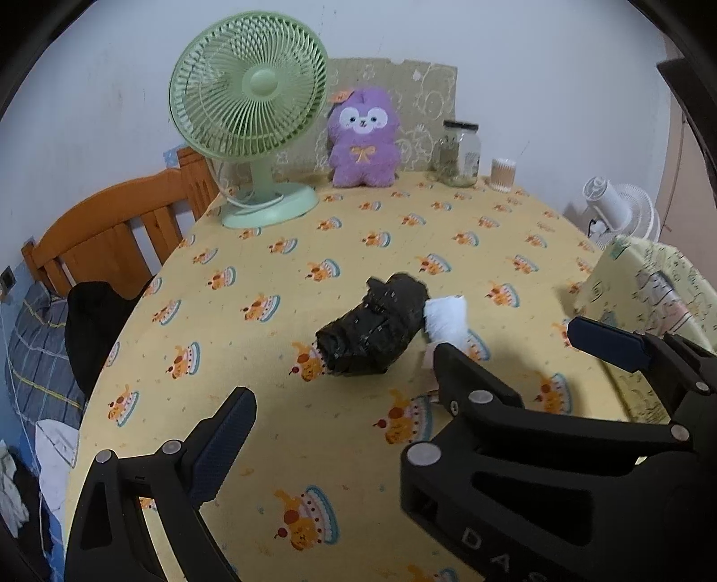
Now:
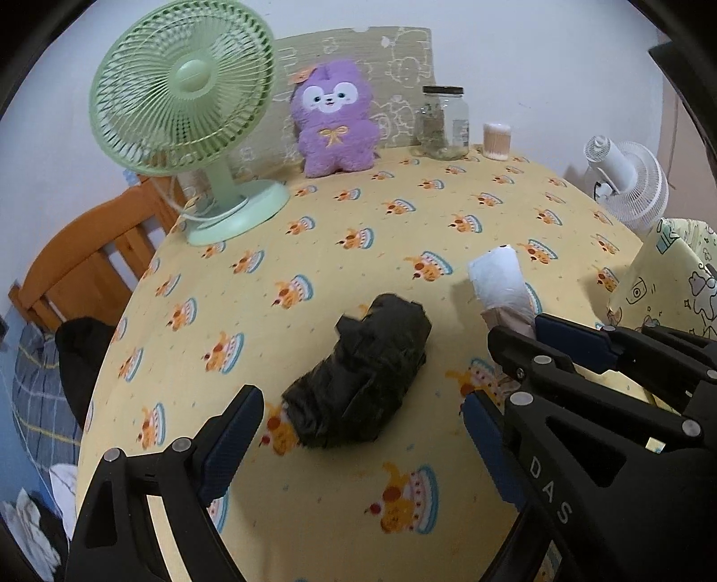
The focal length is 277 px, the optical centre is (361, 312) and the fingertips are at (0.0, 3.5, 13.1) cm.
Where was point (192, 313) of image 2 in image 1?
[232, 277]
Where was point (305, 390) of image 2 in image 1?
[336, 327]
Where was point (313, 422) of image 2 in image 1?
[342, 346]
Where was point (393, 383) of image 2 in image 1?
[403, 330]
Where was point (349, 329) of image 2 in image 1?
[376, 285]
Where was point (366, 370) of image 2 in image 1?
[386, 314]
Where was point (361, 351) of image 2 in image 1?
[384, 301]
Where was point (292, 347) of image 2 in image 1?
[322, 307]
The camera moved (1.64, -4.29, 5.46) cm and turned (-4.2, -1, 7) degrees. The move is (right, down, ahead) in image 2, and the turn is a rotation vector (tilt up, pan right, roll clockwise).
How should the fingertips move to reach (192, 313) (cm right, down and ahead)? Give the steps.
In image 1: (232, 277)
Lens distortion: large, but it mostly cancels out here
With the camera's turn undone = (232, 277) rotated by (4.2, 1, -7) degrees = (232, 272)
Shift in y = 272 - 313 = -41 px
Pixels from centre = 272 - 312 = -40 px
Depth = (focal length · move down - pixels from centre · move ahead) / shift = (277 · (-4.29) - (-40) · 5.46) / (-41) = (-1188.33 - (-218.4)) / (-41) = -969.93 / (-41) = 23.7 cm
Right of the camera ≈ -16.7 cm
Down from the camera ≈ 0.0 cm
From the fingertips = (right, down, depth) - fingertips = (-16.7, 0.0, 23.7) - (0.0, 3.5, 13.1) = (-16.7, -3.5, 10.6) cm
If I closed now, would that point be between the fingertips? no
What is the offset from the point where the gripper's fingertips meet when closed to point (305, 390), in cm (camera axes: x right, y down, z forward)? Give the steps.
In image 1: (336, 327)
Lens distortion: small
With the camera's turn undone = (336, 327) rotated by (4.2, 1, -7) degrees = (342, 309)
Shift in y = 309 - 390 = -81 px
Pixels from centre = 309 - 312 = -3 px
Depth = (focal length · move down - pixels from centre · move ahead) / shift = (277 · (-4.29) - (-3) · 5.46) / (-81) = (-1188.33 - (-16.38)) / (-81) = -1171.95 / (-81) = 14.5 cm
Right of the camera ≈ -3.0 cm
Down from the camera ≈ 4.2 cm
From the fingertips = (right, down, depth) - fingertips = (-3.0, 4.2, 14.5) - (0.0, 3.5, 13.1) = (-3.0, 0.7, 1.4) cm
If I closed now, would that point be between the fingertips? maybe
